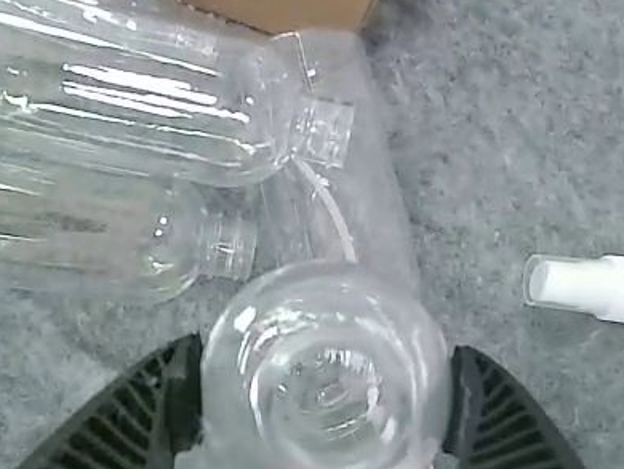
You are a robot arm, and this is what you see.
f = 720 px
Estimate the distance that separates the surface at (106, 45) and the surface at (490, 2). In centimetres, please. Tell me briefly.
approx 14.7 centimetres

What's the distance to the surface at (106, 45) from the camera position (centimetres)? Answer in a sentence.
I'd estimate 23.4 centimetres.

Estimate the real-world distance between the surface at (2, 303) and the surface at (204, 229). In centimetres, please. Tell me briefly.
Approximately 6.6 centimetres.

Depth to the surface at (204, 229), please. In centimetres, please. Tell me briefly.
23.8 centimetres, roughly.

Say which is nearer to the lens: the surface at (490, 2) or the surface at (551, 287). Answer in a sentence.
That would be the surface at (551, 287).

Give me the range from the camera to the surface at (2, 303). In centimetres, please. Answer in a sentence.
The camera is 22.1 centimetres from the surface at (2, 303).

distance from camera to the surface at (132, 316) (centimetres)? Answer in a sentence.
It's 22.7 centimetres away.

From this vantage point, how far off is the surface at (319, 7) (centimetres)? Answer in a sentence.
It's about 23.3 centimetres away.

